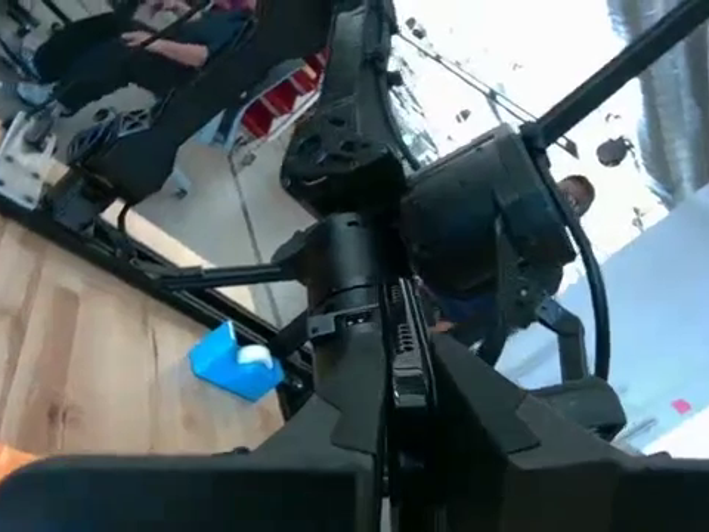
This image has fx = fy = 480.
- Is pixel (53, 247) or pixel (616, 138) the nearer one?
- The closer one is pixel (53, 247).
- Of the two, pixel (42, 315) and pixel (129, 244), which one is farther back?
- Looks like pixel (129, 244).
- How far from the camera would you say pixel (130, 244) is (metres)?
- Somewhere near 0.630 metres.
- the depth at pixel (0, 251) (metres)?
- It's 0.472 metres away.
